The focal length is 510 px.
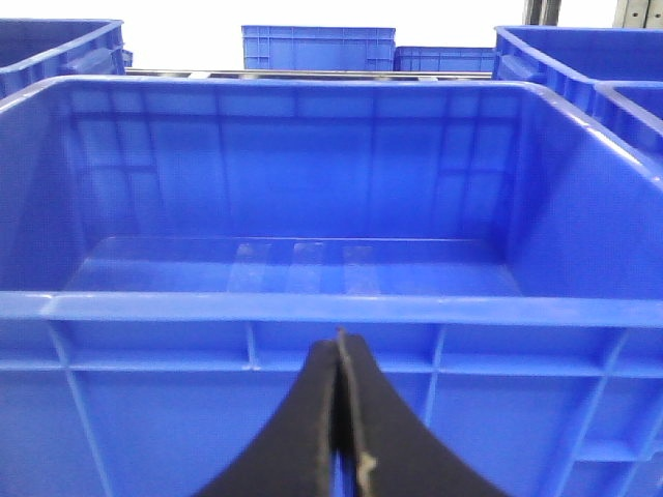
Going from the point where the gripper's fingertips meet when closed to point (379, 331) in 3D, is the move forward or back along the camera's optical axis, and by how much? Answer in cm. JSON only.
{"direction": "forward", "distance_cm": 6.8}

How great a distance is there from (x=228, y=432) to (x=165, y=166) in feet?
1.05

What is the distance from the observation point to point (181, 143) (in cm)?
46.7

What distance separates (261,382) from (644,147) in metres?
0.32

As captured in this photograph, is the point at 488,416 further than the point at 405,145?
No

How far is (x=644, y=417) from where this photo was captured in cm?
20.7

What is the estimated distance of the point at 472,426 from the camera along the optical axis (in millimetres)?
211

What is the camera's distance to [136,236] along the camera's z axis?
20.37 inches

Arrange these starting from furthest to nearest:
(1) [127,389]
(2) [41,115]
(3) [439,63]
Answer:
(3) [439,63], (2) [41,115], (1) [127,389]

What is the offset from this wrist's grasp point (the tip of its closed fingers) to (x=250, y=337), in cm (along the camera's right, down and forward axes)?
(-3.1, 0.4, 6.7)

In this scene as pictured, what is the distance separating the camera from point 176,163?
476 mm

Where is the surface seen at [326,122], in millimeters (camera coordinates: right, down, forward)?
(-1, -102, 457)

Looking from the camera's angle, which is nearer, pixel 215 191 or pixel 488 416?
pixel 488 416

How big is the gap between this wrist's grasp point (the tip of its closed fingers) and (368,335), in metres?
0.07

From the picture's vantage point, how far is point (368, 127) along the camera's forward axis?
1.510 ft

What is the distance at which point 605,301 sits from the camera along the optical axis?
0.18 m

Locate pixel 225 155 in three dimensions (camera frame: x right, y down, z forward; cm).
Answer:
(-9.5, -7.5, 47.2)

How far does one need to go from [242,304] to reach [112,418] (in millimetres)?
83

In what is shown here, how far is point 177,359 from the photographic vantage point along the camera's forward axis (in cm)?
19.1

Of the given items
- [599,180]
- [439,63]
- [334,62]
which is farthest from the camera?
[439,63]

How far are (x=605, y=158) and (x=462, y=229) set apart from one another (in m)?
0.20

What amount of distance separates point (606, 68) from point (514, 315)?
0.73 meters

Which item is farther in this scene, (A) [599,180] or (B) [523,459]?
(A) [599,180]

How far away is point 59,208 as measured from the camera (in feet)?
1.44

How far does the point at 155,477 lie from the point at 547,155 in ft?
1.15

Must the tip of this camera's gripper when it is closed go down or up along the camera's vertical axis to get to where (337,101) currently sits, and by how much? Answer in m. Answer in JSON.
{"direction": "up", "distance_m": 0.150}

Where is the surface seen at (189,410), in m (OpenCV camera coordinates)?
(-0.057, 0.071, 0.208)
